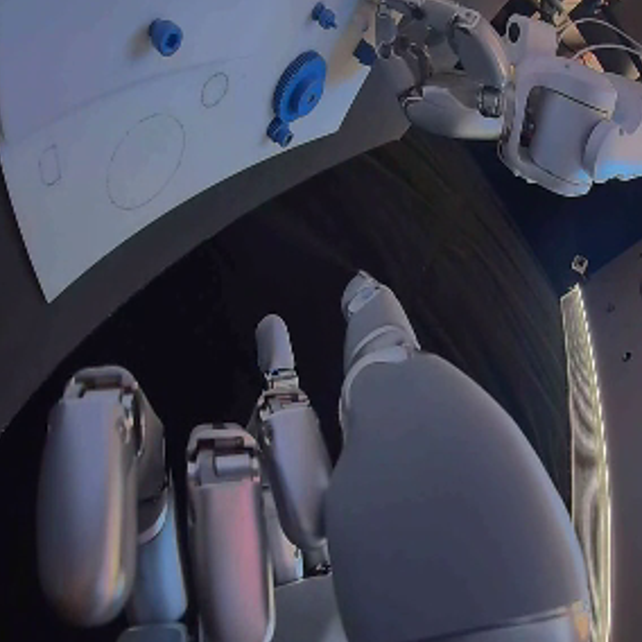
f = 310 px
[request] what depth is the spot at column 412, row 145 at
[reply] 173.5 centimetres
[request] Depth estimate for the spot at column 209, row 134, please.
[reply] 22.9 centimetres
[request] Work out how far the spot at column 351, row 66 is from the camera's viewpoint.
[reply] 32.2 centimetres
[request] Is the gap between the camera and the spot at column 166, row 238 smaller than 60 centimetres? Write 1 for yes and 0 for no.
[reply] 1
[request] The spot at column 613, row 328 — depth?
[reply] 161.5 centimetres
[request] Quick one: how much further out is the spot at column 353, row 114 than the spot at column 141, row 93?
[reply] 30.6 centimetres
[request] how far between the spot at column 351, row 66 and the spot at column 353, row 114
[reply] 13.7 centimetres
